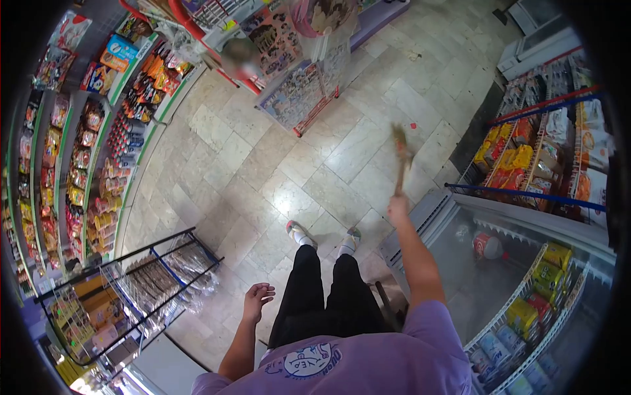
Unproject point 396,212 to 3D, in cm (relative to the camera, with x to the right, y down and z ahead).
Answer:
(24.1, 3.1, 55.7)

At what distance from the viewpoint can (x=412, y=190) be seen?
1.15 meters

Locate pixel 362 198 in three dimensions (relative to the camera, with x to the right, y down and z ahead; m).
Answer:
(0.298, -0.019, 1.211)

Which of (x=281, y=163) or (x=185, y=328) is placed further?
(x=185, y=328)

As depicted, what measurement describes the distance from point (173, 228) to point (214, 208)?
0.52 m

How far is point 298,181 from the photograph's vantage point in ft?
4.04

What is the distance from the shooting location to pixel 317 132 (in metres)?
1.18

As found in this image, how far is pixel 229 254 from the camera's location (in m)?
1.32

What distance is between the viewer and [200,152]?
1.26 m

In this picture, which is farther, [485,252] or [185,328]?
[185,328]

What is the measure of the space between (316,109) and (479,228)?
3.523ft

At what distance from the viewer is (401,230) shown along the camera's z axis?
1.669 feet

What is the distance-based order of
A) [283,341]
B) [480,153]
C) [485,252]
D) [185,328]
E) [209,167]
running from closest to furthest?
[283,341] → [485,252] → [480,153] → [209,167] → [185,328]

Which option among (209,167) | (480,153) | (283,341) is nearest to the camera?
(283,341)

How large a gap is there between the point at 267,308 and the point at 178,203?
1.08 meters

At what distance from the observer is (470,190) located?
0.87 metres

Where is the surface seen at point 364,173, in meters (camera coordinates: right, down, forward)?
(0.305, -0.170, 1.190)

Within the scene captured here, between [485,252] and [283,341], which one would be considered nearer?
[283,341]

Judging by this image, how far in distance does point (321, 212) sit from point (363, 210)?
259mm

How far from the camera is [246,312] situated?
470 mm

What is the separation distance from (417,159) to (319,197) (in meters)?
0.67

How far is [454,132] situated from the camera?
1078 millimetres

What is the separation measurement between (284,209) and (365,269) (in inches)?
26.35
